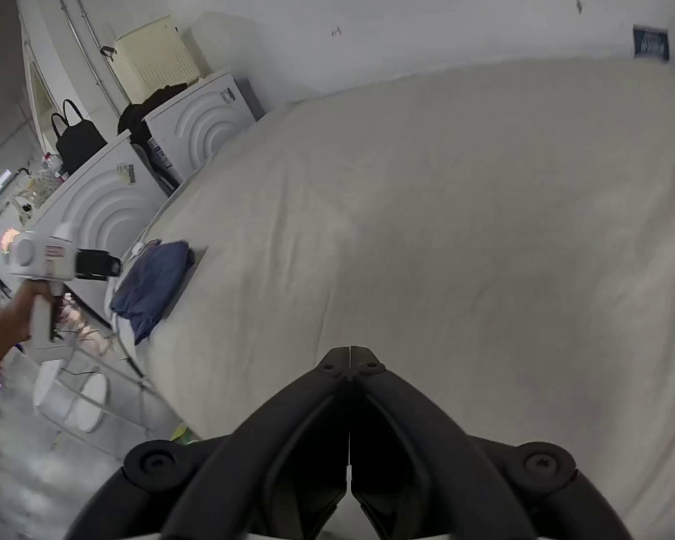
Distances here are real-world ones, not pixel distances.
Euclidean distance the spot at [500, 131] to the spot at [368, 284]:
0.339 meters.
distance camera to the spot at [158, 42]:
0.929 meters.
the spot at [573, 359] distance from viewpoint:
0.160 meters.
farthest of the spot at [368, 284] and the spot at [267, 69]:
The spot at [267, 69].
extra camera distance the spot at [157, 201] compared to the spot at [500, 131]:
0.614 meters.
